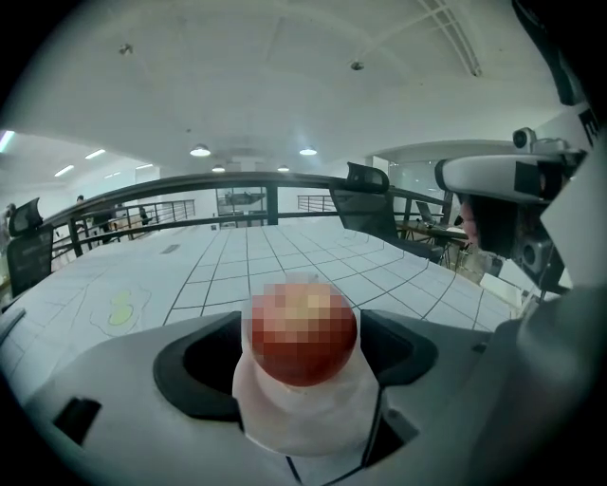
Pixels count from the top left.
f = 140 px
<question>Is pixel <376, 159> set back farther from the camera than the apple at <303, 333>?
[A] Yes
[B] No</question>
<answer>[A] Yes</answer>
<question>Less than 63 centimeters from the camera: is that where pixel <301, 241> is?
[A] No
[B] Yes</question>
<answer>[B] Yes</answer>
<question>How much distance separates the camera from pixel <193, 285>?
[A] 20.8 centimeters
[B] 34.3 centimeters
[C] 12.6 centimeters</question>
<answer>[A] 20.8 centimeters</answer>
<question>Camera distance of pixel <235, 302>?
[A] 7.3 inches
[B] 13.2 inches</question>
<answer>[A] 7.3 inches</answer>
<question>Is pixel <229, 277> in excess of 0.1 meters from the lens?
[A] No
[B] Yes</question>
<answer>[B] Yes</answer>
